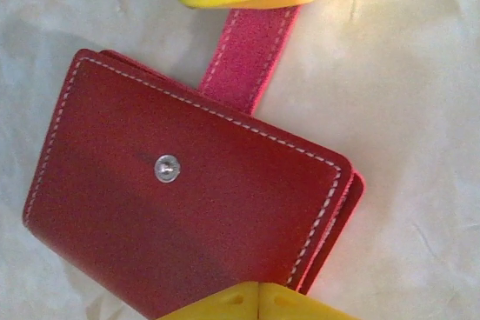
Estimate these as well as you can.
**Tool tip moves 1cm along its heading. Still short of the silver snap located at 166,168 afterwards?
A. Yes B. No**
A

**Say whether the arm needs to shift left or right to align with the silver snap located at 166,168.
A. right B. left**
B

